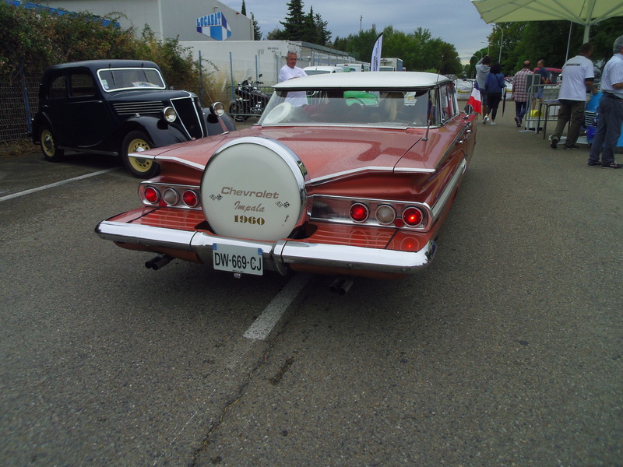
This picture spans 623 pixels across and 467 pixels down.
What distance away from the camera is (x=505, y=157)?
9.12 metres

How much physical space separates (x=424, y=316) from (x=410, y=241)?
2.22 feet

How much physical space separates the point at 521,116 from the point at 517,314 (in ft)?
40.1

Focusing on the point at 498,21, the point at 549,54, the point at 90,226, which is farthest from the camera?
the point at 549,54

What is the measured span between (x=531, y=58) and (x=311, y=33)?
45.4 metres

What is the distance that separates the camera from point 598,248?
4352 mm

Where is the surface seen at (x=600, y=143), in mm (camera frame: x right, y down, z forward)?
(4697, -1464, 7742)

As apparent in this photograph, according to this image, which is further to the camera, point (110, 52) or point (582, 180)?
point (110, 52)

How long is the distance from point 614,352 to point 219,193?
250 centimetres

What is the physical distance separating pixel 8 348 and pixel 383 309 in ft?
7.73

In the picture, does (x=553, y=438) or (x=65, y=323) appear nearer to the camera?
(x=553, y=438)

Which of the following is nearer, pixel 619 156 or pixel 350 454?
pixel 350 454

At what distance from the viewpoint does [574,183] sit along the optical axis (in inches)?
271

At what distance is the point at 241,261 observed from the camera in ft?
9.49

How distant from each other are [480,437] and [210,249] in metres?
1.80

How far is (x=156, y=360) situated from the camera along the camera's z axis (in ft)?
8.88

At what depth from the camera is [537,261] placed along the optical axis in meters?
4.08

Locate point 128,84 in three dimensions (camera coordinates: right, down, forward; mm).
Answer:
(-3276, -2675, 8531)

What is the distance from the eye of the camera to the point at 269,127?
4.40 meters

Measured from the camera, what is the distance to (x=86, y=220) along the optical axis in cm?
539

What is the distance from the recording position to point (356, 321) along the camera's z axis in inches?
124

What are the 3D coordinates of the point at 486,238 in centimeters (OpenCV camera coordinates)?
(172, 5, 467)

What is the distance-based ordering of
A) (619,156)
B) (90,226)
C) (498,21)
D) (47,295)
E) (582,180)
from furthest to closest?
(498,21) → (619,156) → (582,180) → (90,226) → (47,295)
